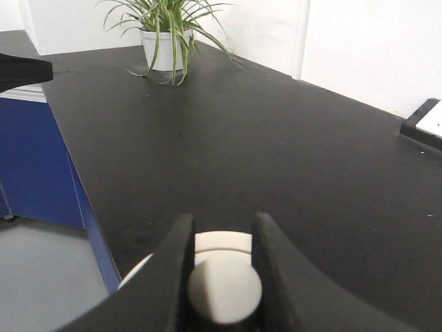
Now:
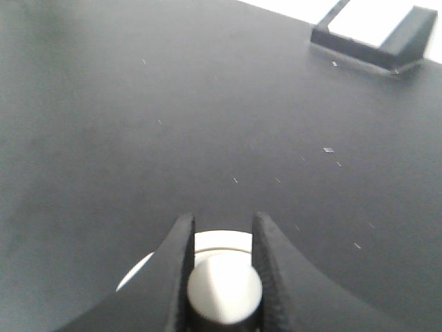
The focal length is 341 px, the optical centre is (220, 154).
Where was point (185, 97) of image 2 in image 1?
[322, 172]
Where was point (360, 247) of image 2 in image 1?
out of view
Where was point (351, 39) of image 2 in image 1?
[434, 134]
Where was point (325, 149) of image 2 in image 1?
[429, 215]
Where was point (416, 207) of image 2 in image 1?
out of view
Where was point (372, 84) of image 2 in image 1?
out of view
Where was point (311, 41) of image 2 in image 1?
[401, 133]
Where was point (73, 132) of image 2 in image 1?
[263, 192]
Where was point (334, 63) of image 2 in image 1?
[421, 152]
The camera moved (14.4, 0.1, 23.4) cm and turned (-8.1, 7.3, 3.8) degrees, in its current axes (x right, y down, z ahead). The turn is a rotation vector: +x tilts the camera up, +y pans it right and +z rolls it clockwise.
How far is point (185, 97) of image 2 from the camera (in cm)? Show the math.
Same point in image 1: (322, 172)
Lens distortion: small
Corrected for the turn = (322, 172) rotated by (8.1, -7.3, -3.8) degrees = (276, 119)
Shift in x = 276 - 185 = 91 px
Pixels from centre = 276 - 220 = 56 px
Depth = (focal length × move right - pixels from centre × move ahead) / shift = (341 × 14.4 - 56 × 23.4) / 91 = (4910.4 - 1310.4) / 91 = 3600 / 91 = 39.6 cm
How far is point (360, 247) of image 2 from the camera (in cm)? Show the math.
Same point in image 1: out of view, so can't triangulate
Estimated depth ≈ 23.5 cm
